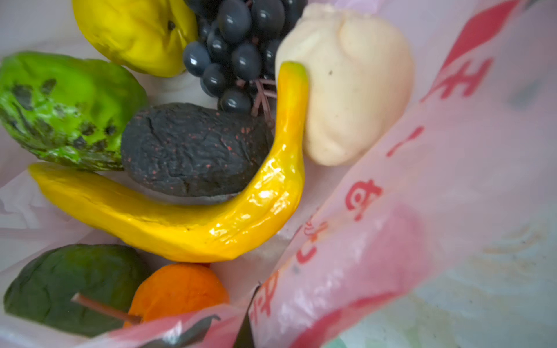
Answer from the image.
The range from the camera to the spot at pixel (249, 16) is 110 mm.
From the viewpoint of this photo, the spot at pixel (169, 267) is 118 mm away.
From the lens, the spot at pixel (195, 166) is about 99 mm away.
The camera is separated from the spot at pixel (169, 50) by 132 mm.
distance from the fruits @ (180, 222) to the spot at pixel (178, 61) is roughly 108 mm
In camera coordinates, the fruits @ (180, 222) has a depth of 111 mm.
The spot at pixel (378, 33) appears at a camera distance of 79 mm.
